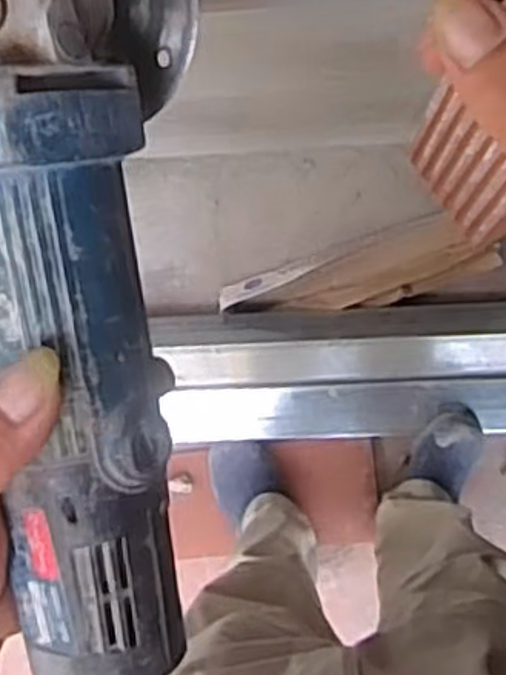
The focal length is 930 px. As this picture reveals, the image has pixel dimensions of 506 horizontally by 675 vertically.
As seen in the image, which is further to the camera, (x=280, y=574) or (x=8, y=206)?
(x=280, y=574)

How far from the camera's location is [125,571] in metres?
0.301

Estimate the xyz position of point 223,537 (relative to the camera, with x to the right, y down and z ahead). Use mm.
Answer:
(-44, 301, 1416)

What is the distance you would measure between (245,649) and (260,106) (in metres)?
0.843

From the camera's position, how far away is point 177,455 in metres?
1.401

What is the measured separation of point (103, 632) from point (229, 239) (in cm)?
109.3

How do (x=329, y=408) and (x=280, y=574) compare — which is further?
(x=329, y=408)

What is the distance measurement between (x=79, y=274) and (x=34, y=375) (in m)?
0.034

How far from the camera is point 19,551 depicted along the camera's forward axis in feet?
1.000

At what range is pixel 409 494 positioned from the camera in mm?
1276

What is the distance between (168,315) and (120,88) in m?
1.106

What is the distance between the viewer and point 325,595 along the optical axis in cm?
141.9

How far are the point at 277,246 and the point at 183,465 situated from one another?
35.6 cm

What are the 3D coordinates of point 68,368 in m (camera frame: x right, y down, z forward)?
(-0.056, 0.009, 0.282)

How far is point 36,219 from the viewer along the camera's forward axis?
27.3 centimetres

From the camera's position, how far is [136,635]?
0.305 m

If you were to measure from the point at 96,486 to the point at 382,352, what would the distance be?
1.077m

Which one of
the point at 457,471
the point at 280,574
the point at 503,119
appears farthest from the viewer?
the point at 457,471

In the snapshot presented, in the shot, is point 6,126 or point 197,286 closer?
point 6,126

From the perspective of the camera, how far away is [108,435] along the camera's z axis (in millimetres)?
288

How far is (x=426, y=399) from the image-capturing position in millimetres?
1290

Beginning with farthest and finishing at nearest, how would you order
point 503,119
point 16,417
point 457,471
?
point 457,471 → point 16,417 → point 503,119

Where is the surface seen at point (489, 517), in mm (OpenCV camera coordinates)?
(352, 267, 1392)
